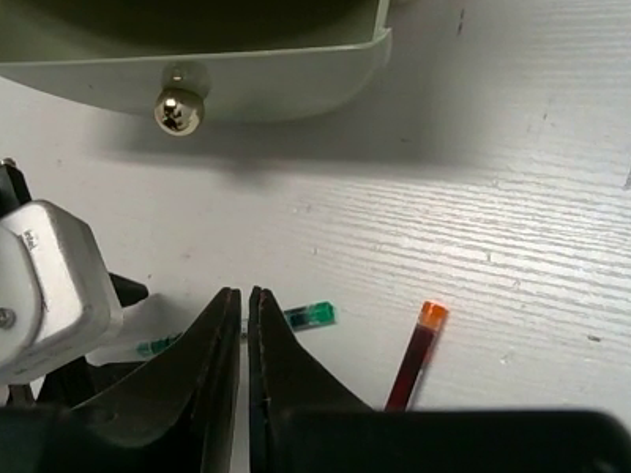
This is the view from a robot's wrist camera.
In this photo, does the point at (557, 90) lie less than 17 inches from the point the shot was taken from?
Yes.
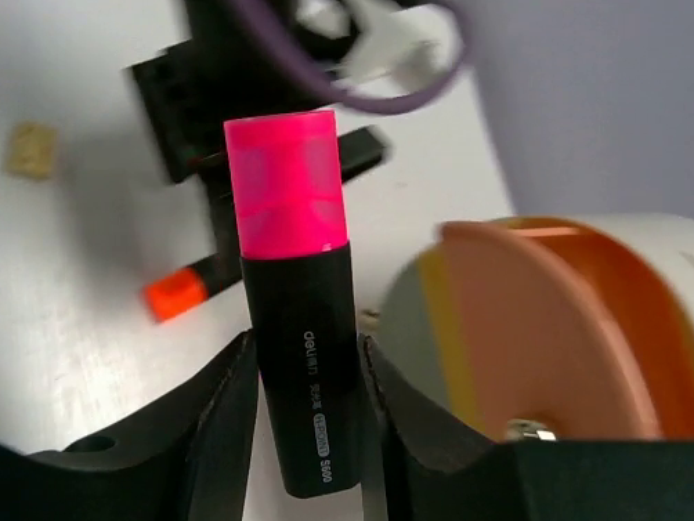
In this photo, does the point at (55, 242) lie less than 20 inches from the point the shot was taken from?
Yes.
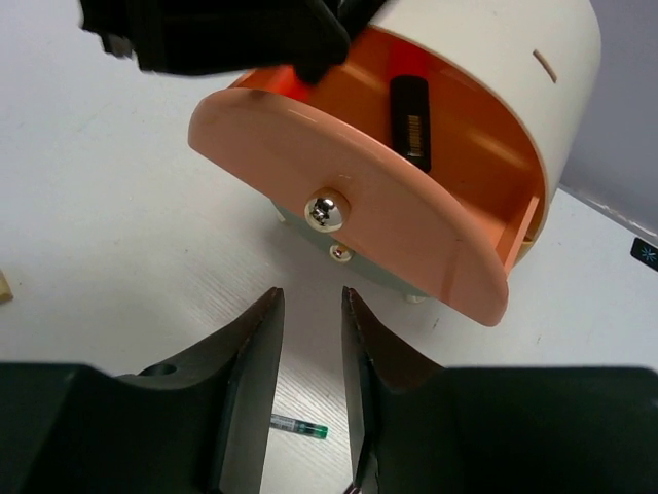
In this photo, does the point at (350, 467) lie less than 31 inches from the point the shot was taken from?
Yes.
